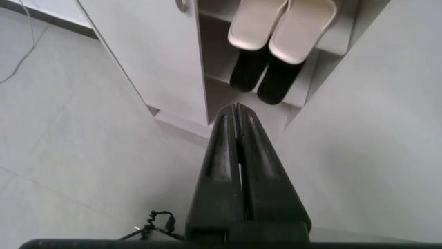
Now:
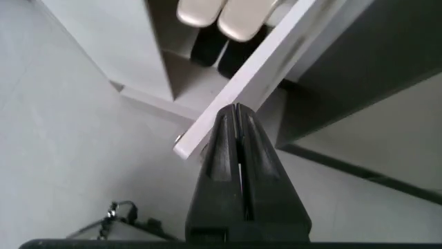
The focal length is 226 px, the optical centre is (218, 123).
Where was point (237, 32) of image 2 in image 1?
[289, 55]
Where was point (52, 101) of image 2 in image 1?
[92, 121]
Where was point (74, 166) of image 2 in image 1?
[105, 186]
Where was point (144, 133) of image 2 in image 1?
[175, 157]
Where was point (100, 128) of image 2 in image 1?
[133, 149]
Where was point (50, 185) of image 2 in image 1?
[81, 204]
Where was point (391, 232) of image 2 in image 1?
out of view
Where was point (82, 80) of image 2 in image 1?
[121, 103]
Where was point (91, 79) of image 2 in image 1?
[129, 102]
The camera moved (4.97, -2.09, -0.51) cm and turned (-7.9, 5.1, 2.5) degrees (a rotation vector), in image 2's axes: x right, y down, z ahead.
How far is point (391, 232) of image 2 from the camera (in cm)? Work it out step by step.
In image 1: out of view, so can't triangulate
Estimated depth ≈ 95.6 cm
